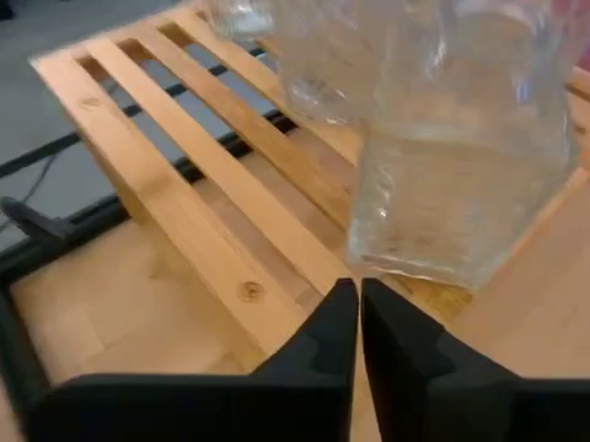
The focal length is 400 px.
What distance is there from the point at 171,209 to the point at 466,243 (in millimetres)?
119

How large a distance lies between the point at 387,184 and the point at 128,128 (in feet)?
0.445

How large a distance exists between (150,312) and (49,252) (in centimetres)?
10.5

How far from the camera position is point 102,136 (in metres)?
0.198

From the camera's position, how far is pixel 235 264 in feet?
0.512

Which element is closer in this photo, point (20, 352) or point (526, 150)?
point (526, 150)

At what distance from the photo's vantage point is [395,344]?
0.070m

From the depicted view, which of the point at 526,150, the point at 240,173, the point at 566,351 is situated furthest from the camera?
the point at 566,351

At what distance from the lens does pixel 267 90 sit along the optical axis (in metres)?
0.219

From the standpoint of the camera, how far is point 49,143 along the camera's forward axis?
167.3 cm

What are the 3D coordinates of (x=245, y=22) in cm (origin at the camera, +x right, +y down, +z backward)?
(-3.0, -12.1, -24.4)

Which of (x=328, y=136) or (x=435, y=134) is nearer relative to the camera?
(x=435, y=134)

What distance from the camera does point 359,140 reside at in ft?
0.655

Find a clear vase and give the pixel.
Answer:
[461, 146]

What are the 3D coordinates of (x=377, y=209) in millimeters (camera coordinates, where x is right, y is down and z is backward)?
(30, -4, -143)

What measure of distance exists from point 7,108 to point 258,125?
6.773 ft

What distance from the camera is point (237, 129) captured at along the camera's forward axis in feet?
0.665

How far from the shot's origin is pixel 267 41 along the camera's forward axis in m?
0.244
